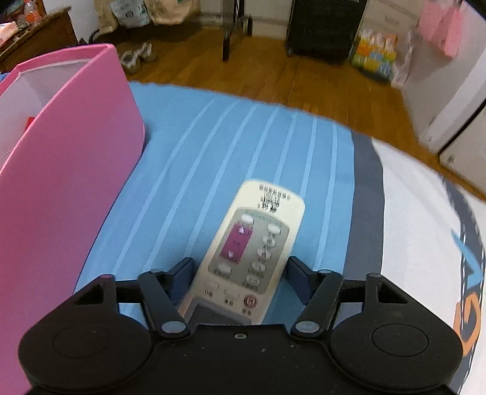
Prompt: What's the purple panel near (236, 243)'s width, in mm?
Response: ~15 millimeters

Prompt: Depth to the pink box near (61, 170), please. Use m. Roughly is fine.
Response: ~0.12 meters

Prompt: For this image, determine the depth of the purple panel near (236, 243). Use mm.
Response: ~161 millimeters

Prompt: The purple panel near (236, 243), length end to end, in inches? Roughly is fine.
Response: ~1 inch

